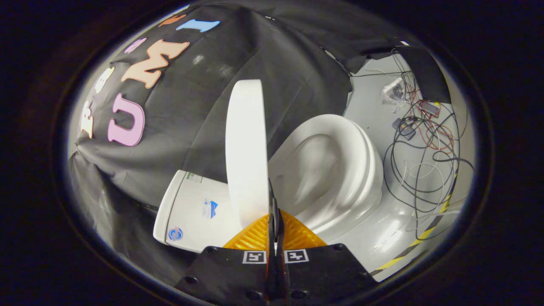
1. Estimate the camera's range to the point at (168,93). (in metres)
0.431 metres.
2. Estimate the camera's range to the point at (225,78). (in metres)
0.514 metres.
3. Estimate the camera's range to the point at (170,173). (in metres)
0.573 metres.
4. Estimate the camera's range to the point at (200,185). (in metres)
0.433 metres.
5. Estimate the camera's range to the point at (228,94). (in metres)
0.553 metres.
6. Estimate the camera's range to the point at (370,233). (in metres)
0.310 metres.
